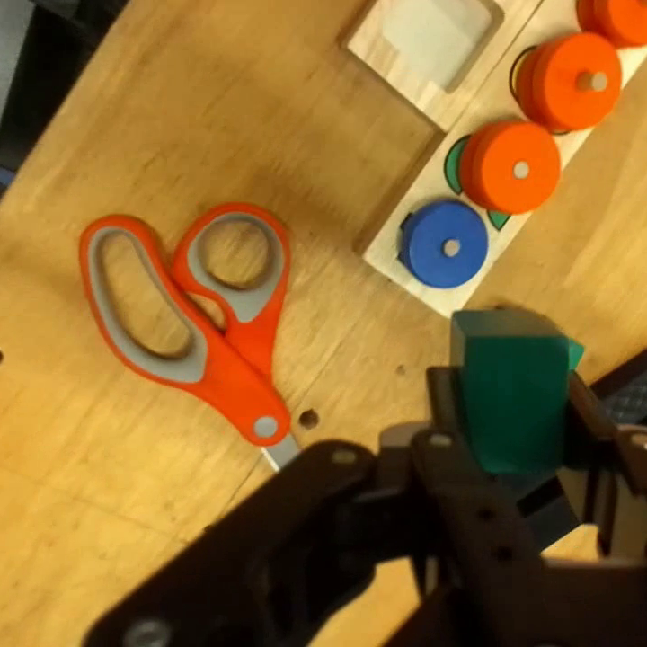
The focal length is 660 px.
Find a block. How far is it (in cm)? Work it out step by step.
Location: (513, 396)
Edge pixels: (461, 391), (565, 391)
Size in the image = 565 − 461 = 104 px
Real size ≈ 2.4 cm
Distance = focal length × real size ÷ size in the image = 660 × 2.4 ÷ 104 = 15.2 cm
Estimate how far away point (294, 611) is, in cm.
10.4
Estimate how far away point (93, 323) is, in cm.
26.3
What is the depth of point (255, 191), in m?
0.266
